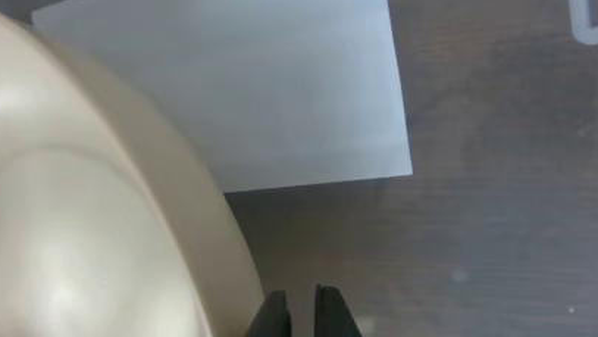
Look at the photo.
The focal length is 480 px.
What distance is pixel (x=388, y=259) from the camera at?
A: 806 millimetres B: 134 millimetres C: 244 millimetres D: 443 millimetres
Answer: B
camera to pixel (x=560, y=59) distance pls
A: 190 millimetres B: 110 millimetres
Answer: B
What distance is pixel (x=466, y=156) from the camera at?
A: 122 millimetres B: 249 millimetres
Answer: A
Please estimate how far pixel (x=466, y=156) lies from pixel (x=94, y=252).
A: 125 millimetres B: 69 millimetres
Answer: A
